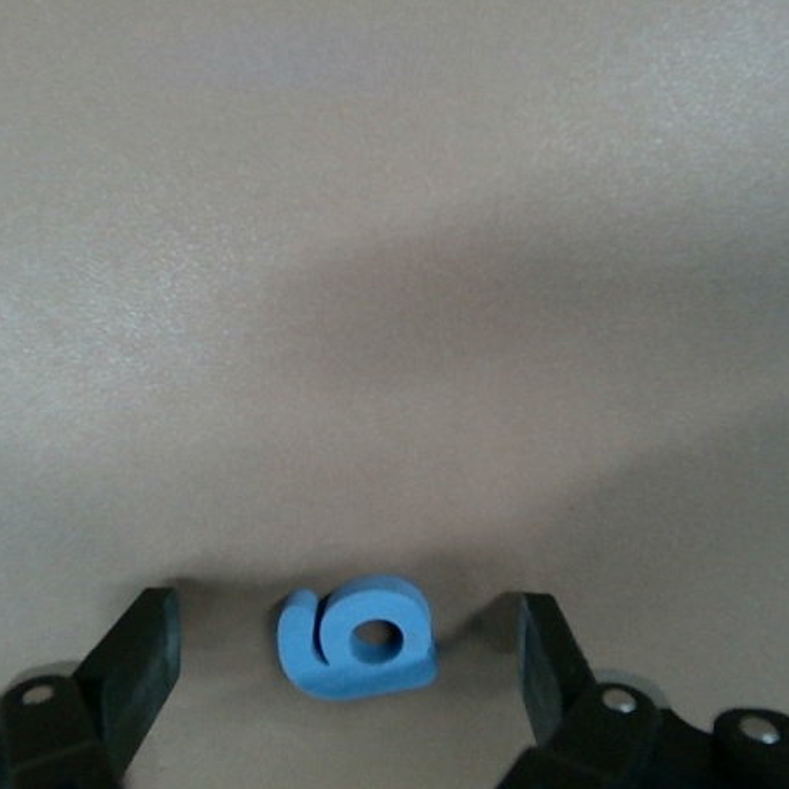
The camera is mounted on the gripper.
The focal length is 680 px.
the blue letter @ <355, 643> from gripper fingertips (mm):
18
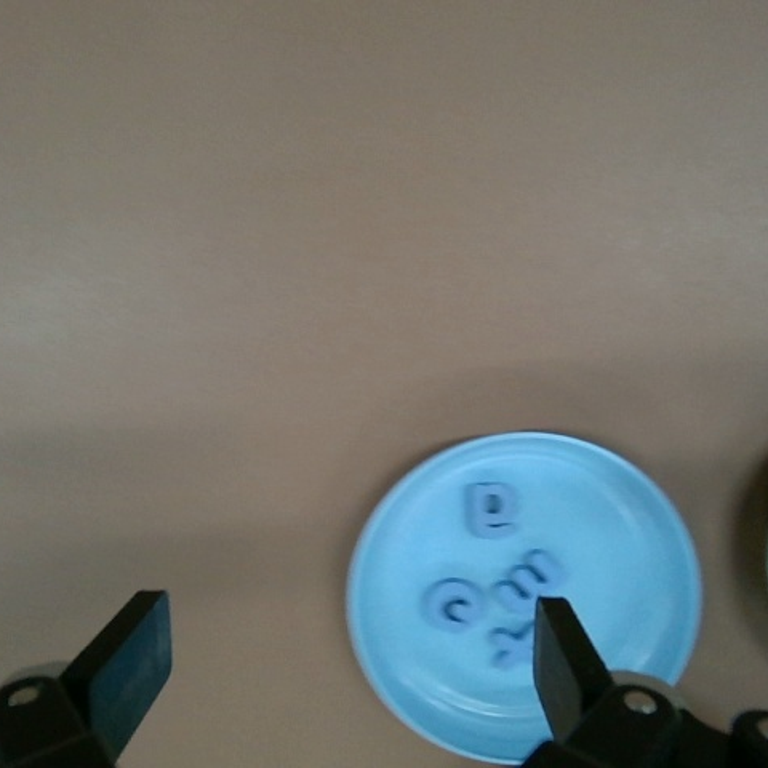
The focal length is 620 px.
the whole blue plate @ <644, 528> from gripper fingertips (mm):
247
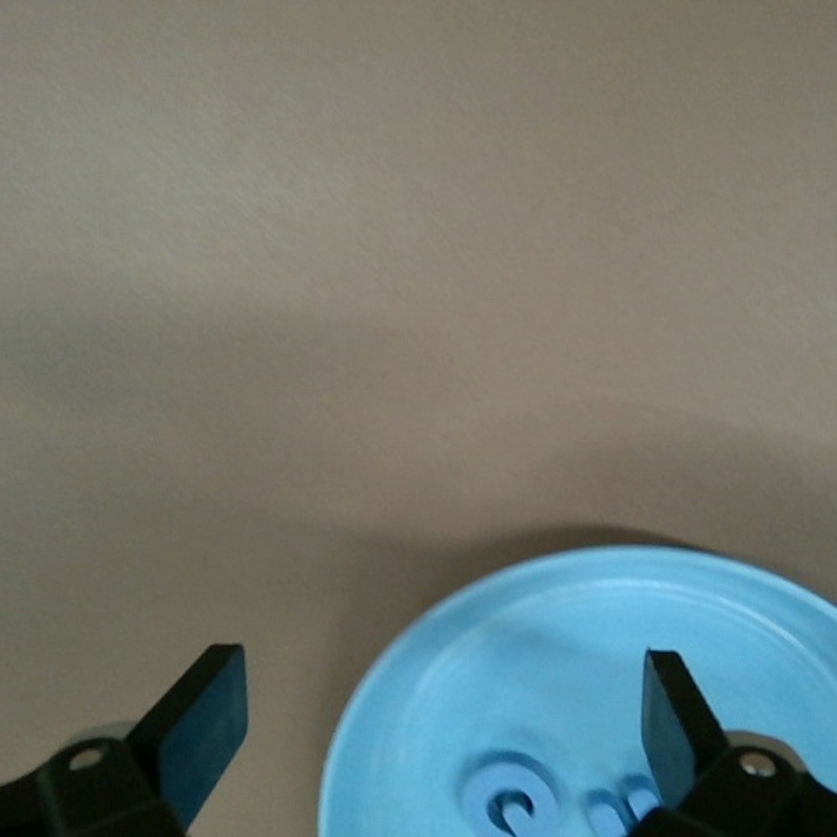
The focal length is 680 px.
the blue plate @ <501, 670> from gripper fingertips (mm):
60
